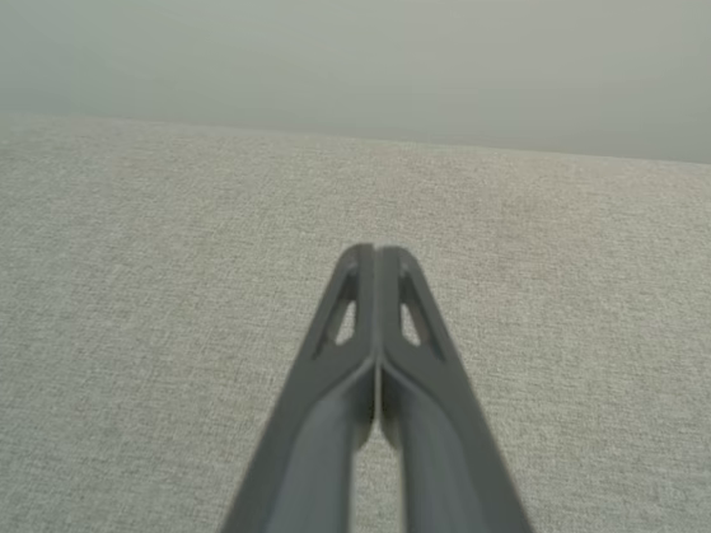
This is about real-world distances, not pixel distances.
Query: What's the straight distance from the spot at pixel column 4, row 134 over to the spot at pixel column 611, row 354? A rough figure will do.
Result: I get 44 centimeters.
Query: depth from camera for the spot at pixel column 4, row 134
A rough figure will do.
Result: Depth: 46 centimeters.
Query: Please report the distance between the lens and the spot at pixel column 41, row 207. A rough figure will do.
Result: 37 centimeters from the camera.
Query: i need the depth for the spot at pixel column 550, row 118
A rough figure will do.
Result: It's 65 centimeters away.
Query: Camera-wise, the spot at pixel column 611, row 354 or the spot at pixel column 233, row 135, which is closer?
Result: The spot at pixel column 611, row 354 sits closer.
Query: Where along the depth axis is the spot at pixel column 235, row 182, counting from the camera? A rough figure will do.
Result: I'd estimate 40 centimeters.
Query: Need depth of the spot at pixel column 548, row 139 from the camera. A rough figure will do.
Result: That's 67 centimeters.
Query: How far is the spot at pixel column 41, row 207 located from the spot at pixel column 233, row 135? A rough figure will do.
Result: approx 16 centimeters
